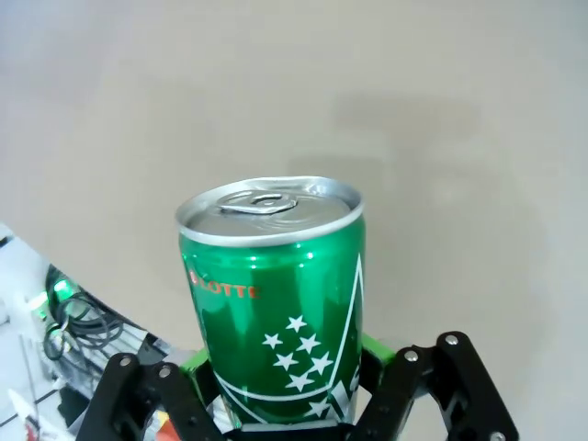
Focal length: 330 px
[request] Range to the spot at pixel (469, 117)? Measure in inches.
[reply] 6.4 inches.
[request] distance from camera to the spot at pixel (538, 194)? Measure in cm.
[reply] 16.5 centimetres.
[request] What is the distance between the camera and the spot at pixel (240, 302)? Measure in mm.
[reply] 85 millimetres.
